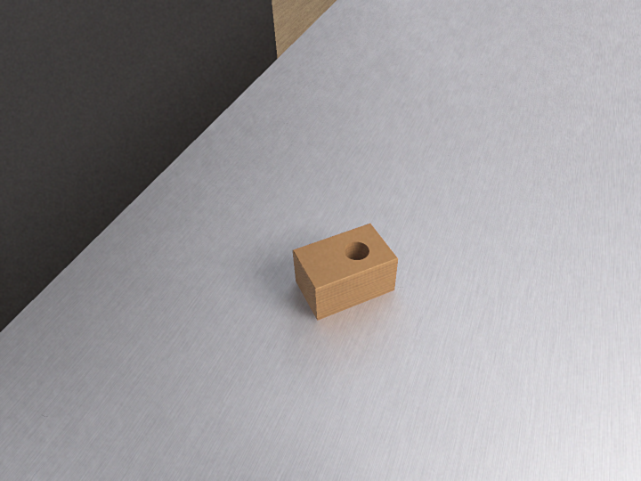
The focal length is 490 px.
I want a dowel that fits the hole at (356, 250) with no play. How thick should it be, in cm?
1.7 centimetres
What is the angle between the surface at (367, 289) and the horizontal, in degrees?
90°
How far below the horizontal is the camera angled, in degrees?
45°
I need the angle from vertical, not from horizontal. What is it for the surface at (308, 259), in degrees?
90°
